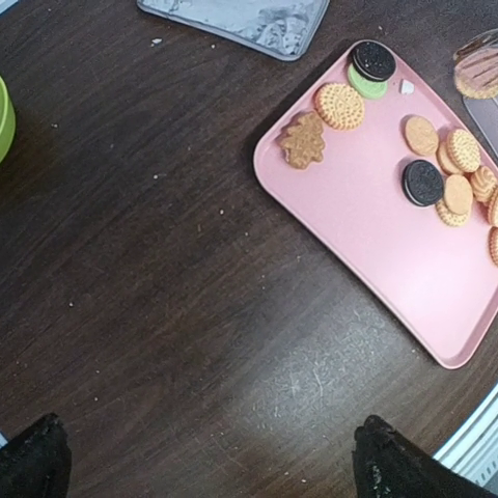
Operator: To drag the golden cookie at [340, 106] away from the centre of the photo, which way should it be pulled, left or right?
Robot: Right
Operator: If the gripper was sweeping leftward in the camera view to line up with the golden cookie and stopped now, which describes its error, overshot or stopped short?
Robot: Overshot
